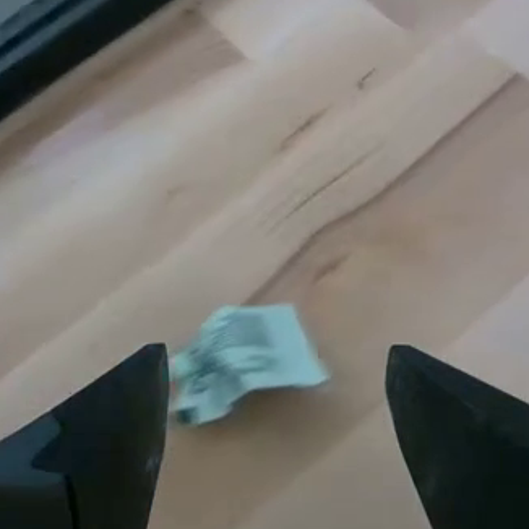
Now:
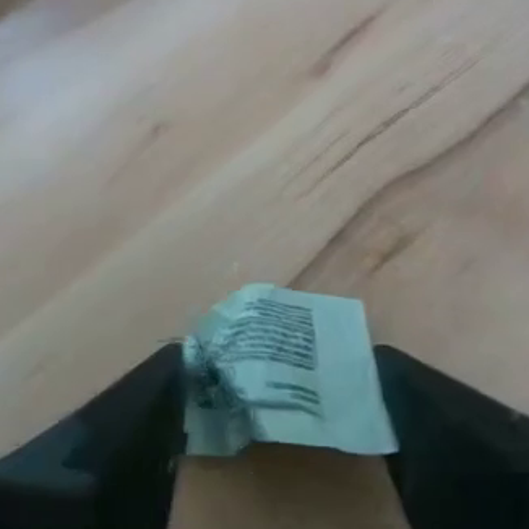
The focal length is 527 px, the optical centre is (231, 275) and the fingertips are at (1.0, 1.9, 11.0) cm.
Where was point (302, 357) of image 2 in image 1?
[261, 342]
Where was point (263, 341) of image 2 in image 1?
[234, 336]
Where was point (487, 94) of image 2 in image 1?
[395, 164]
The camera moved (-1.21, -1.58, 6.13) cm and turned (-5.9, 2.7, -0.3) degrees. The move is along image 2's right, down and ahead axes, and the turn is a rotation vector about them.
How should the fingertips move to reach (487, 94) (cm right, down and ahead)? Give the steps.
Same point in image 1: (395, 164)
Lens distortion: small
Corrected for the turn = (395, 164) rotated by (5.9, -2.7, 0.3) degrees = (373, 109)
Disparity in x = 373 - 487 = -114 px
Pixels from centre = 373 - 231 = 142 px
Depth = (focal length * move right - pixels from centre * move ahead) / disparity = (527 * (-1.21) - 142 * 6.13) / (-114) = (-637.67 - 870.46) / (-114) = -1508.13 / (-114) = 13.2 cm
Right of the camera = (x - centre x) * depth / focal length = (487 - 231) * 13.2 / 527 = 6.4 cm
Down from the camera = (y - centre y) * depth / focal length = (94 - 275) * 13.2 / 527 = -4.5 cm
Offset = (right, down, depth) - fingertips = (6.4, -4.5, 13.2) - (1.0, 1.9, 11.0) = (5.4, -6.4, 2.2) cm
Between the fingers? no
